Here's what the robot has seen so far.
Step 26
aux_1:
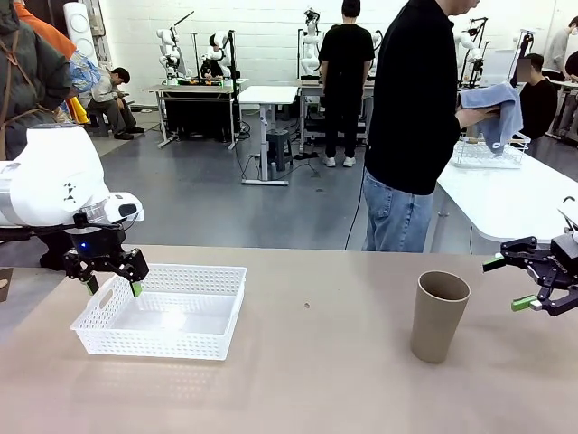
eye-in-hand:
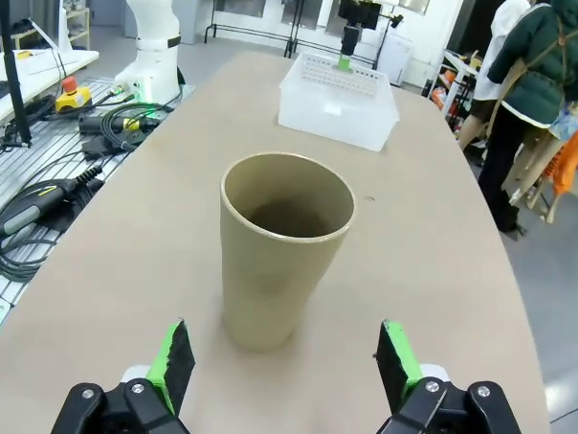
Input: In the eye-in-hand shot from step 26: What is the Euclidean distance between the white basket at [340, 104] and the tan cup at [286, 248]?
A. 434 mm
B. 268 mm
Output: A. 434 mm
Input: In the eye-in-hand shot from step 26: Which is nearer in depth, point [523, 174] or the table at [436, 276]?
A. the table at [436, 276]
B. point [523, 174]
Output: A. the table at [436, 276]
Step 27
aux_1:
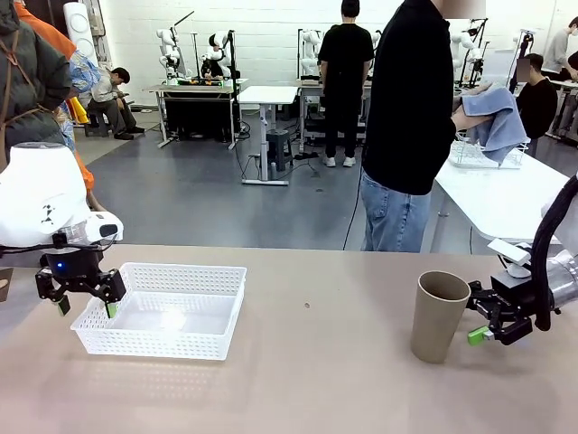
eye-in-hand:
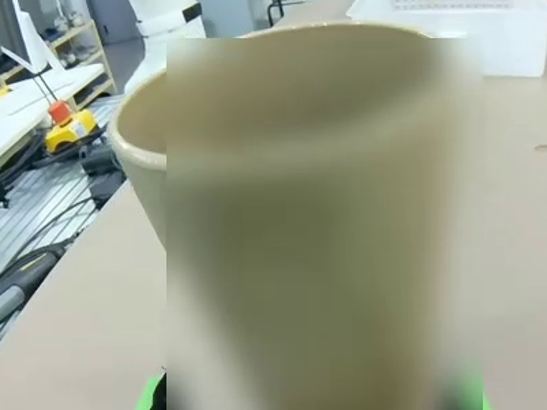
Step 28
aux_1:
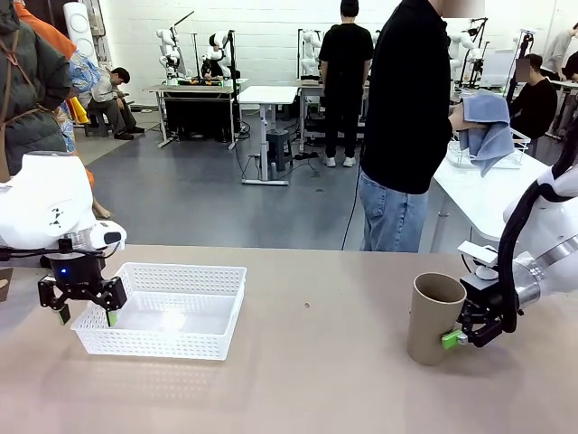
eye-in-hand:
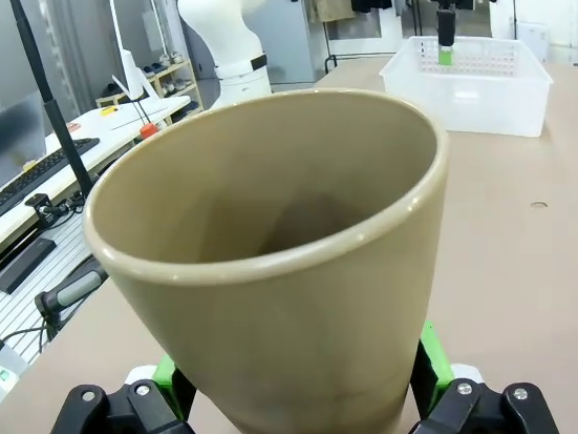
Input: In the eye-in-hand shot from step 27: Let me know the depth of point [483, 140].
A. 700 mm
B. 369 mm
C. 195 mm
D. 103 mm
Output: B. 369 mm
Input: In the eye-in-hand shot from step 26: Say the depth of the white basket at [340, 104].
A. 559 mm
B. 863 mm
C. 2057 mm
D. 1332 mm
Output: A. 559 mm
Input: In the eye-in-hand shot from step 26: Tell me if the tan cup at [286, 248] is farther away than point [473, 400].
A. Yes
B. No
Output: A. Yes
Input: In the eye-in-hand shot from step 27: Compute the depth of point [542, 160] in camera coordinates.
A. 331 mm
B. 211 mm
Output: A. 331 mm
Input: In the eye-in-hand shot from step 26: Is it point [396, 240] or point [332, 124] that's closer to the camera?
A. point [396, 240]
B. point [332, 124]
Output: A. point [396, 240]
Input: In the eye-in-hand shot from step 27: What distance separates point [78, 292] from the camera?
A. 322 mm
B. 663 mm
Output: A. 322 mm
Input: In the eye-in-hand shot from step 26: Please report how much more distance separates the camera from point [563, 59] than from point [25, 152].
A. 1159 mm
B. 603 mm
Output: B. 603 mm
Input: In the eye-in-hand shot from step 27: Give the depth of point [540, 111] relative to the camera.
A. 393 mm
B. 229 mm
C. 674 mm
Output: A. 393 mm
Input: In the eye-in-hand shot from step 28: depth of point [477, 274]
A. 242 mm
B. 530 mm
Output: A. 242 mm
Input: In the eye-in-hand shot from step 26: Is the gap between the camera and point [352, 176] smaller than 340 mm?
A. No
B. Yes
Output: A. No
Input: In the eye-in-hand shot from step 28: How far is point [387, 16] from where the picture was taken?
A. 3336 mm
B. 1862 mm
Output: A. 3336 mm
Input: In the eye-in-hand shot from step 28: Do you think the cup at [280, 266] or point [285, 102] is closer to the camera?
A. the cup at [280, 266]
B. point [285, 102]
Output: A. the cup at [280, 266]
